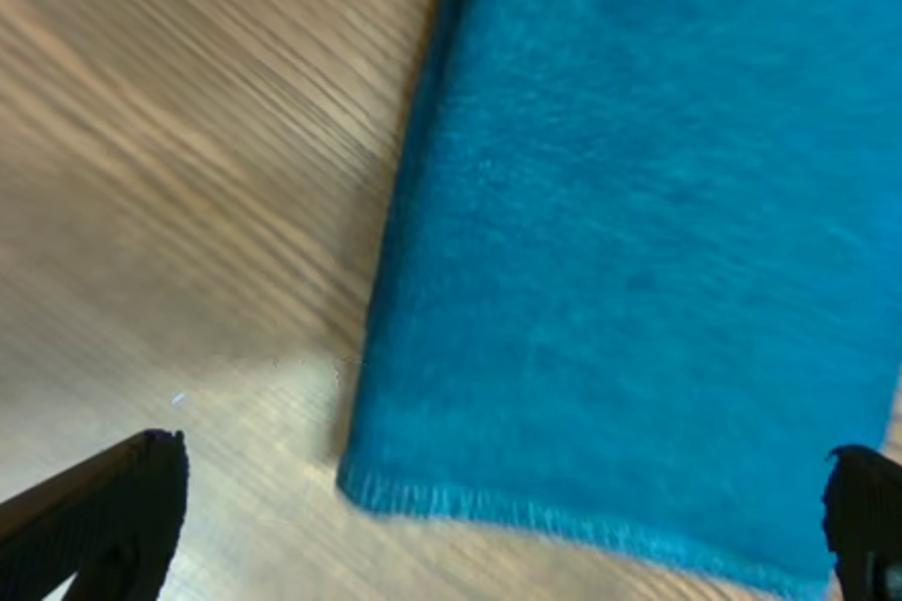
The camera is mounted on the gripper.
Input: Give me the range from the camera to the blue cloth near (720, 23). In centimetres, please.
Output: approx. 23.3 centimetres
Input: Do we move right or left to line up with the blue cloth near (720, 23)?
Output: right
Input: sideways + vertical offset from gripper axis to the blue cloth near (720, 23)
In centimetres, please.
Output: right 7.7 centimetres / up 3.6 centimetres
